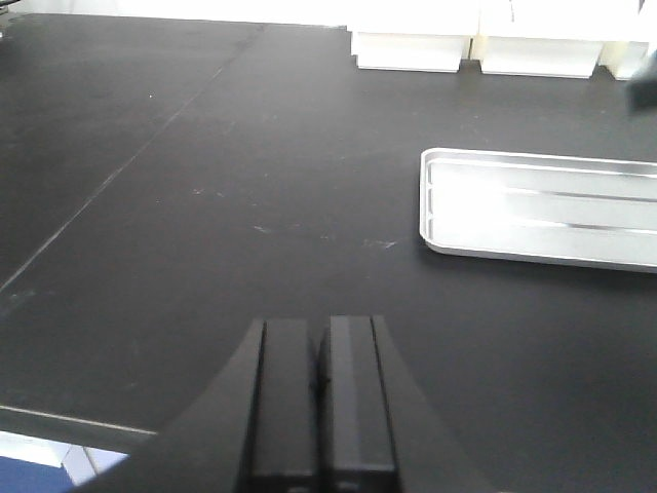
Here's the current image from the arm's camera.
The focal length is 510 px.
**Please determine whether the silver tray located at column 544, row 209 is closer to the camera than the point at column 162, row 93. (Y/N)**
Y

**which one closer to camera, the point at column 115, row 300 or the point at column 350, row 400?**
the point at column 350, row 400

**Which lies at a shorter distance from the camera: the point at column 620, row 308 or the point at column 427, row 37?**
the point at column 620, row 308

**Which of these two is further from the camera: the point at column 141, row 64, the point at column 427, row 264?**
the point at column 141, row 64

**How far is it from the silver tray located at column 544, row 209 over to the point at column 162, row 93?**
around 43.7 cm

